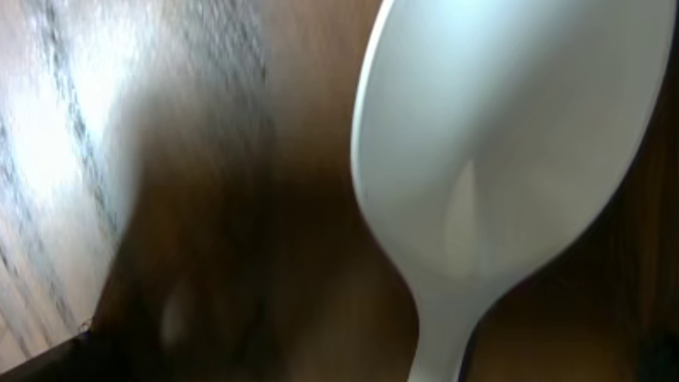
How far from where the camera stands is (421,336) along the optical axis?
0.303 ft

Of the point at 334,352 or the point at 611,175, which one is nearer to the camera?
the point at 611,175

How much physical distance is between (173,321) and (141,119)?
0.035 meters

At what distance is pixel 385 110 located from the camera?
0.073 m

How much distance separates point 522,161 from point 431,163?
0.042 ft

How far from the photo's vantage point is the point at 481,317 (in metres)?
0.095

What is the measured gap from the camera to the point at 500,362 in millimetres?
100

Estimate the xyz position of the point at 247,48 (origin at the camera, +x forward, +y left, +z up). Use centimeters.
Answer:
(7.8, 1.3, 2.0)

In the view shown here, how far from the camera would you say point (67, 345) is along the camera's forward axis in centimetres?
8.9

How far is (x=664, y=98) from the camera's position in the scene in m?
0.079

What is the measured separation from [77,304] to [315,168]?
4.7 cm

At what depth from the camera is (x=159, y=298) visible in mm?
95

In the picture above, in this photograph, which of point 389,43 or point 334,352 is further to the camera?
point 334,352

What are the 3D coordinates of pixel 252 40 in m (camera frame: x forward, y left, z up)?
(0.078, 0.012, 0.021)

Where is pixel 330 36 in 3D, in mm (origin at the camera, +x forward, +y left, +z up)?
(77, 1, 21)

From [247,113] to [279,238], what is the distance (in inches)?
0.82

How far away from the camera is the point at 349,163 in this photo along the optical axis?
0.277 feet

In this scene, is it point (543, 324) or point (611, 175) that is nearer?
point (611, 175)

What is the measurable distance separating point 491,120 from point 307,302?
0.044 metres

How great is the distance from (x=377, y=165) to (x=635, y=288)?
0.052m

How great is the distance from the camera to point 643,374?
9.3cm
